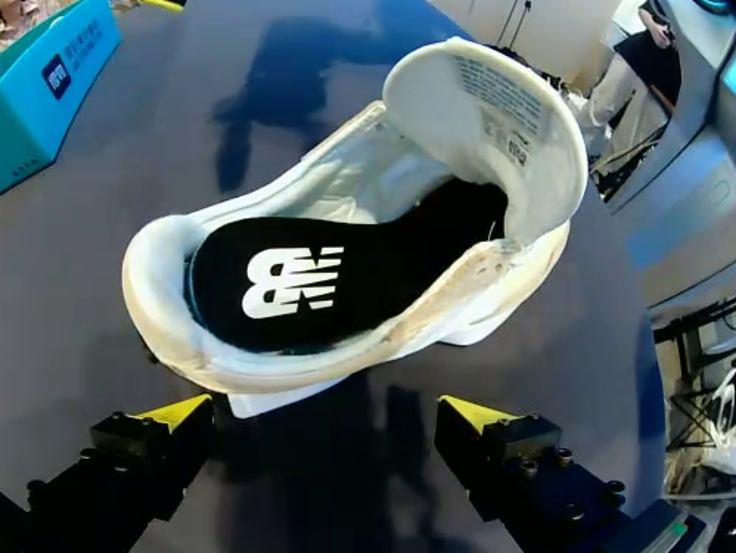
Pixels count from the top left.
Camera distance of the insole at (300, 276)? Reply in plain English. Approximately 13.5 cm.
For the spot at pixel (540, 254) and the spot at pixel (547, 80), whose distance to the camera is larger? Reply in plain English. That would be the spot at pixel (547, 80).
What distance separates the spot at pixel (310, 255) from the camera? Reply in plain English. The camera is 14.1 cm from the spot at pixel (310, 255).
